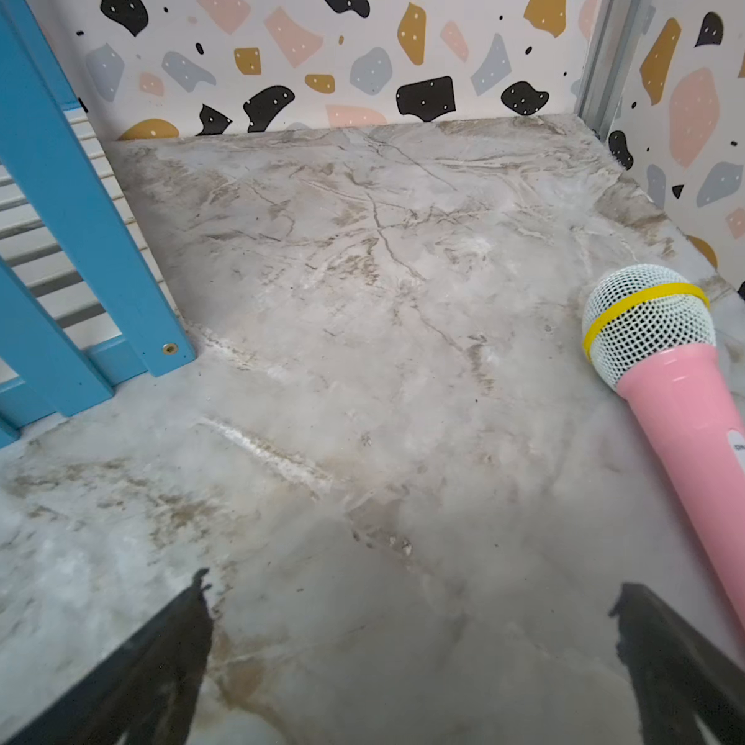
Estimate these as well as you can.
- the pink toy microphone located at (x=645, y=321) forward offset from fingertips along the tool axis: 9.5 centimetres
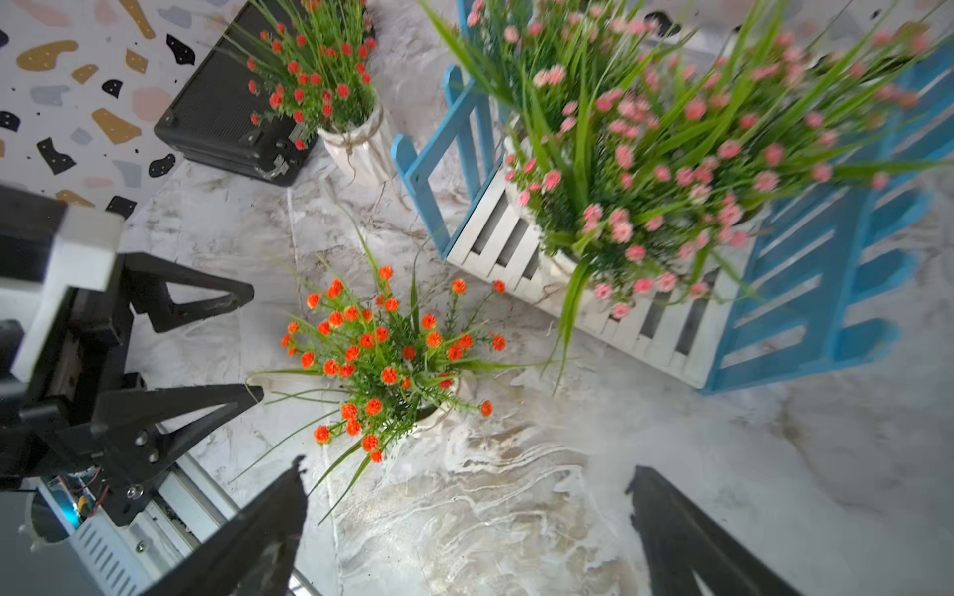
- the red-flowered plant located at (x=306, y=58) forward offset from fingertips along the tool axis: 31.3 centimetres
